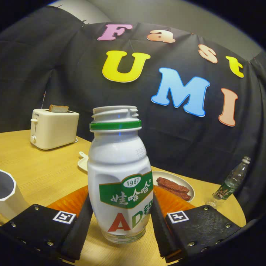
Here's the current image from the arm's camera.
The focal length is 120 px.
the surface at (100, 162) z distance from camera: 8 cm
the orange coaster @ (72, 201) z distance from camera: 8 cm
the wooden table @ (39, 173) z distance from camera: 27 cm
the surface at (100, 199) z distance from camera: 8 cm
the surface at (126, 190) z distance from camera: 8 cm
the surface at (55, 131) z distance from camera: 46 cm
